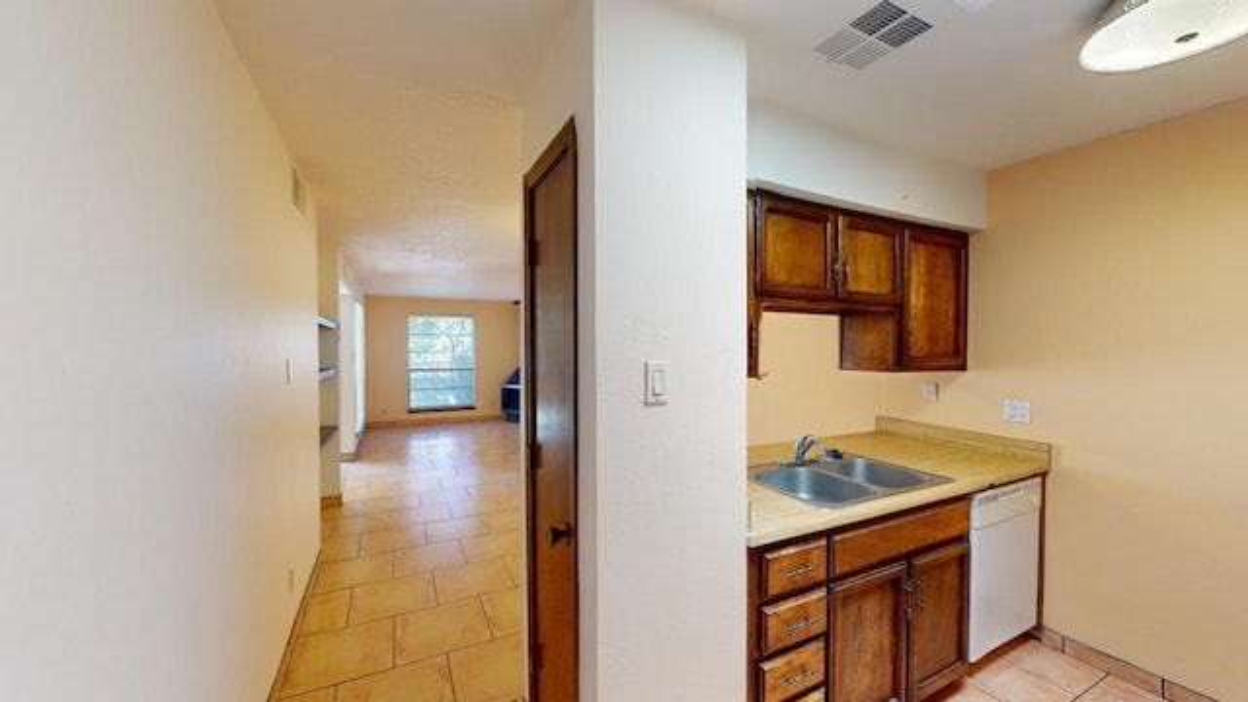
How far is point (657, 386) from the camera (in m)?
1.324
